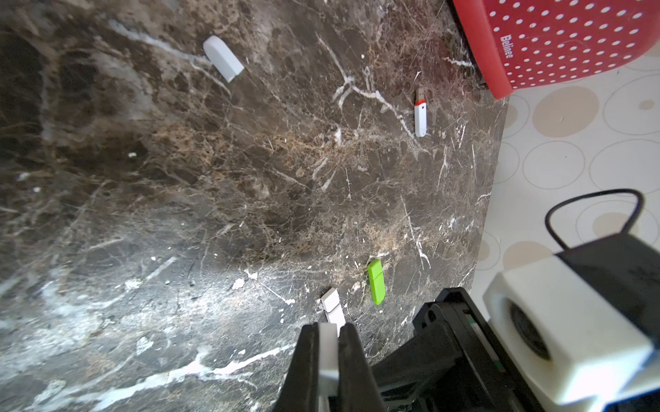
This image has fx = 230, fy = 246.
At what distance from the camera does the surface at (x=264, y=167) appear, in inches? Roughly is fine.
I'd estimate 7 inches.

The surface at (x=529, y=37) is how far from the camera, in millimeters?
I'd say 306 millimeters.

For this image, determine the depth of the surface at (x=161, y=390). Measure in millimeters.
155 millimeters or so.

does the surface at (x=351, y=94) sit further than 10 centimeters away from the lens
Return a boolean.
true

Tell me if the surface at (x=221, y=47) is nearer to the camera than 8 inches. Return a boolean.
true

